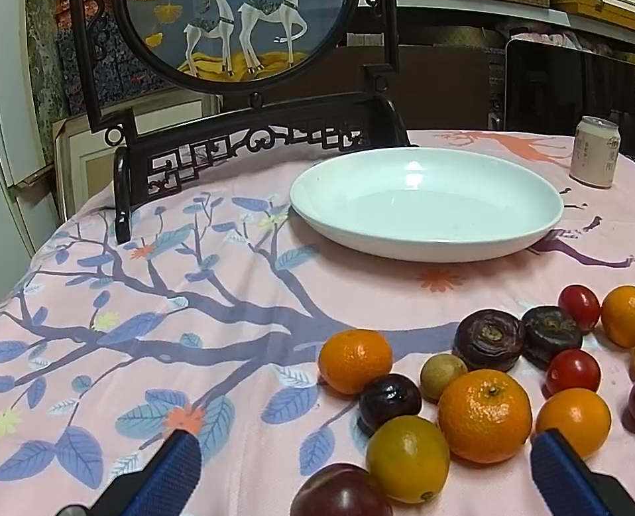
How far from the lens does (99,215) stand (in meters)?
0.480

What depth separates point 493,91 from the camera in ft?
3.678

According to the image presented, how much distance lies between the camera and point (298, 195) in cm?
37.7

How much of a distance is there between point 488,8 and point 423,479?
4.371 feet

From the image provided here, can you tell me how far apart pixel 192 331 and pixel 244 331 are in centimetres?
3.9

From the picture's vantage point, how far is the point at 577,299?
0.226m

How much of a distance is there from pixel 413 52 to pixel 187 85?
0.898 metres

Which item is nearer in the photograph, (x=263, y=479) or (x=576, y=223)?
(x=263, y=479)

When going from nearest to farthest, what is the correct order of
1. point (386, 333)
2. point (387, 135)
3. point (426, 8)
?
point (386, 333) → point (387, 135) → point (426, 8)

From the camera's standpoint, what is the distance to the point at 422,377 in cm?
19.8

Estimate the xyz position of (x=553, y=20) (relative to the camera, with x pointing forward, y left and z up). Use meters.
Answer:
(1.004, -0.723, 0.813)

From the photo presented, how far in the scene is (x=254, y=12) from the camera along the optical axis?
431 millimetres

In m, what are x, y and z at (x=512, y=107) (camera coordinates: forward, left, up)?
(1.065, -0.562, 0.472)

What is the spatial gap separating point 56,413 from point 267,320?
159mm

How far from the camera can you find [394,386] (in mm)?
179

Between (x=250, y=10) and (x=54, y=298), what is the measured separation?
38.4 centimetres

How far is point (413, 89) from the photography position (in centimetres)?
115.0

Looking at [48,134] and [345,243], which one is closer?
[345,243]

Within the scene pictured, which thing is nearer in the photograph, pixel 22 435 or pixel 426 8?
pixel 22 435

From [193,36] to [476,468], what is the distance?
0.494 m

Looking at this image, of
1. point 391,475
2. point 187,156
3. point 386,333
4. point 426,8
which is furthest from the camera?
point 426,8

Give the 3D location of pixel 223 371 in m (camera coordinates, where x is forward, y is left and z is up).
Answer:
(0.231, 0.057, -0.065)

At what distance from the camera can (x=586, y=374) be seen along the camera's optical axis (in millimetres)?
171
